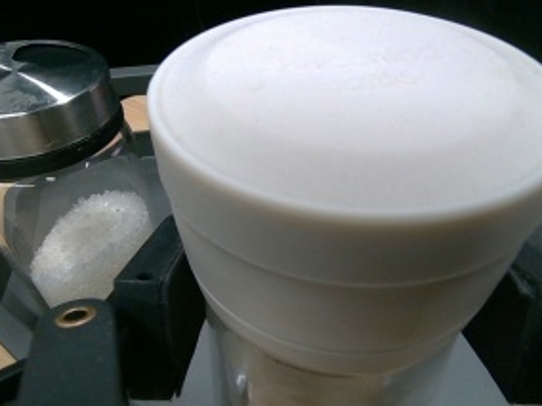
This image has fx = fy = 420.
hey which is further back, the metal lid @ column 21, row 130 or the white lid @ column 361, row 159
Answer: metal lid
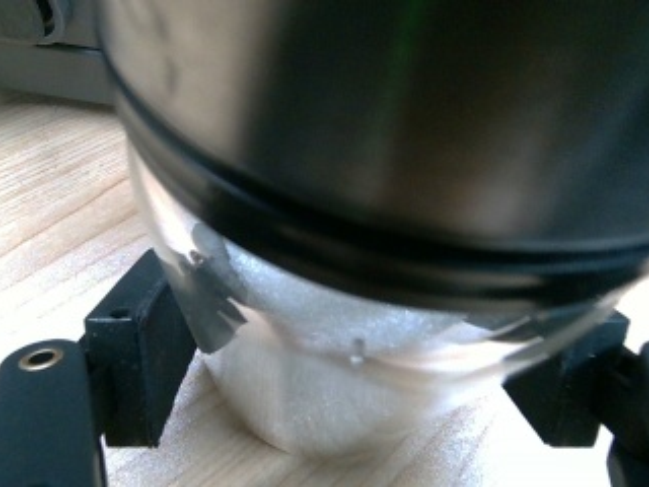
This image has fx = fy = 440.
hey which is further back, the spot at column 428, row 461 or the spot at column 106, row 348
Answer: spot at column 428, row 461
